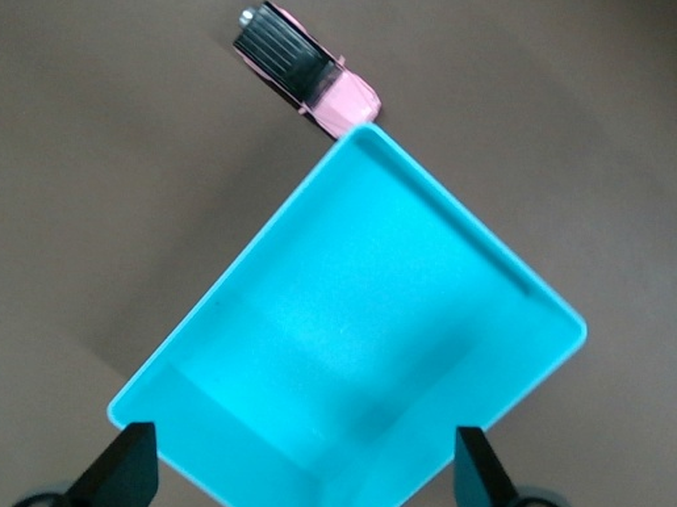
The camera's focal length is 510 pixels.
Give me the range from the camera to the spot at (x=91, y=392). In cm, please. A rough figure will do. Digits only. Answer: 53
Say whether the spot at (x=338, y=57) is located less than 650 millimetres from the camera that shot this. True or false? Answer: True
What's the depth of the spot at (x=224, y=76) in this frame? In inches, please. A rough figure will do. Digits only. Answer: 18
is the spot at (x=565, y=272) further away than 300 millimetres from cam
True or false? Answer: True
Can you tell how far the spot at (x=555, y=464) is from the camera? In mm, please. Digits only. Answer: 527
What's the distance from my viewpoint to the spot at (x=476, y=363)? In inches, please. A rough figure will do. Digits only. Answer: 17
